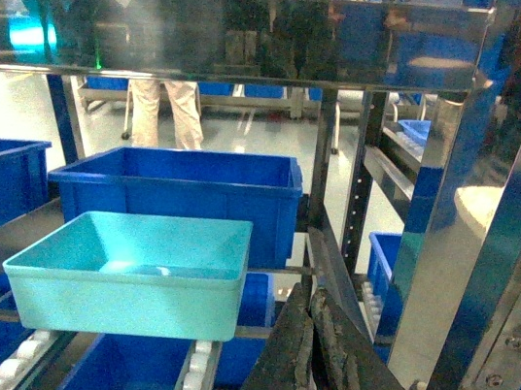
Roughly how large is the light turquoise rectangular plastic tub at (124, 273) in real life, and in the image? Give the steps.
Real span ≈ 32.0 cm
Opposite edges: (4, 265), (244, 282)
Span in the image = sqrt((244 - 4)^2 + (282 - 265)^2) = 241 px
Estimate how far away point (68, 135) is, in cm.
98.8
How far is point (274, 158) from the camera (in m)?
1.04
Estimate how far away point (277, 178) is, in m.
1.05
